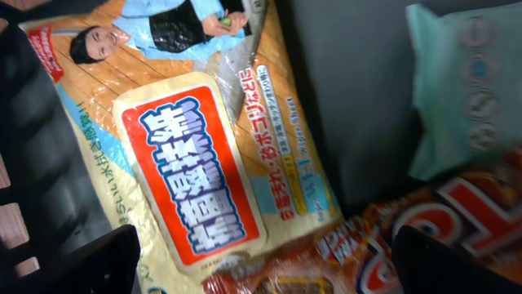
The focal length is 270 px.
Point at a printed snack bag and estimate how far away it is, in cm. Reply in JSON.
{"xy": [169, 70], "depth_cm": 12.1}
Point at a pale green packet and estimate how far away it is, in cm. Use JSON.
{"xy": [468, 41], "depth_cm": 11.5}
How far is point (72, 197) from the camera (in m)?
0.175
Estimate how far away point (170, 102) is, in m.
0.122
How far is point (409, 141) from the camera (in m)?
0.144
